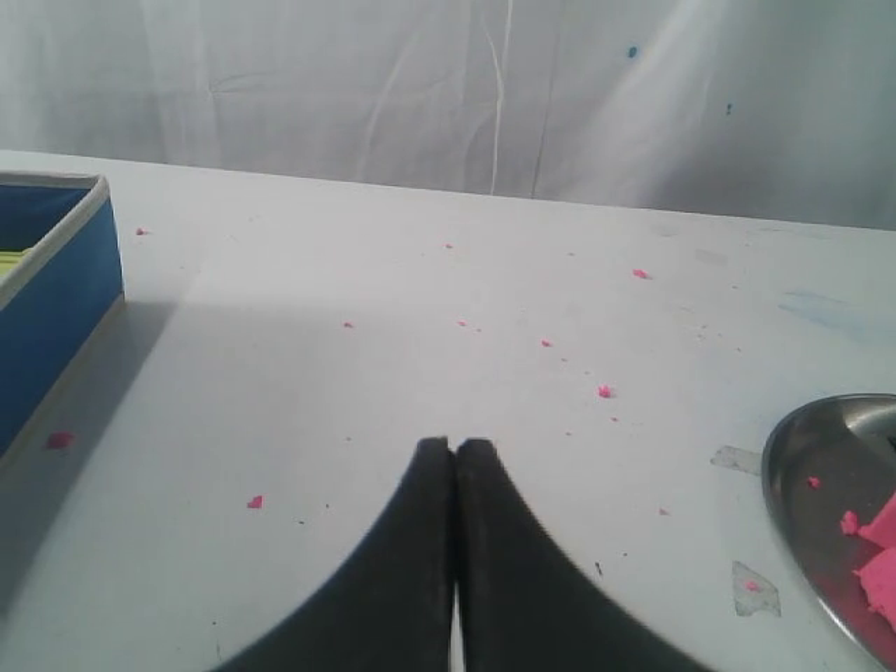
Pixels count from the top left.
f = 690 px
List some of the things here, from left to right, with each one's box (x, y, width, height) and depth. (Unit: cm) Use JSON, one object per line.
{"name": "blue box", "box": [0, 172, 123, 284], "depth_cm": 37.5}
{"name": "pink foam piece", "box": [46, 431, 30, 18], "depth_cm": 35.8}
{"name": "pink foam piece", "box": [840, 511, 20, 25], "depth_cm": 36.4}
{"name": "pink foam piece", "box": [855, 549, 41, 82], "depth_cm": 31.9}

